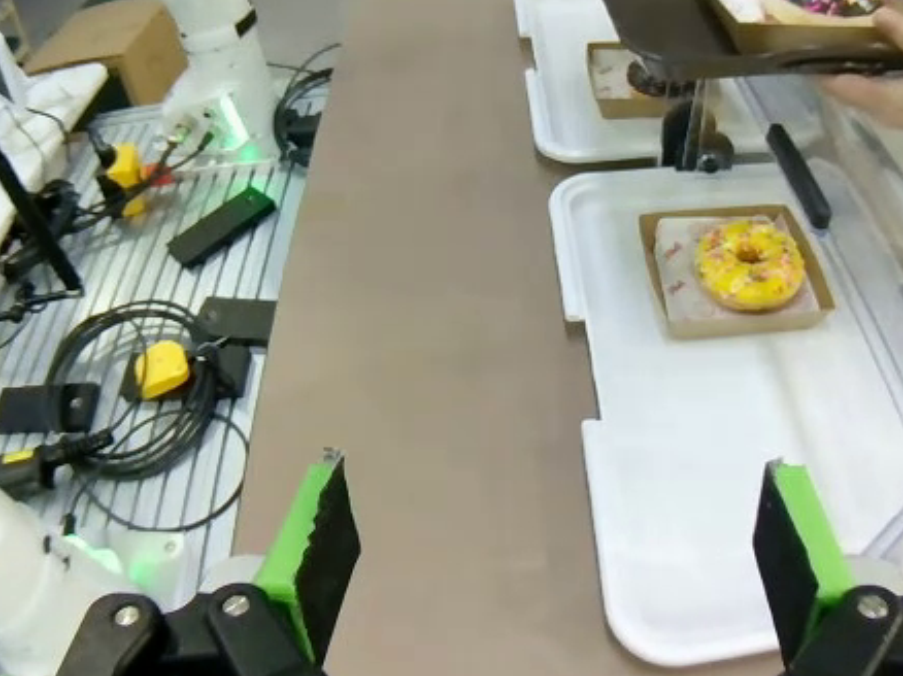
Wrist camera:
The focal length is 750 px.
<question>Given the cardboard box at 126,34, is the yellow donut down or up from it in the picture?</question>
<answer>down</answer>
<question>If the robot picked up the cardboard box at 126,34, which horizontal direction would it need to carry it to reach the yellow donut?</question>
<answer>right</answer>
<question>Using the yellow donut as the baseline, is the cardboard box at 126,34 closer to the camera or farther from it?</question>
<answer>farther</answer>
<question>Does the yellow donut have a width larger than 14 centimetres? Write 1 for yes and 0 for no.</question>
<answer>0</answer>
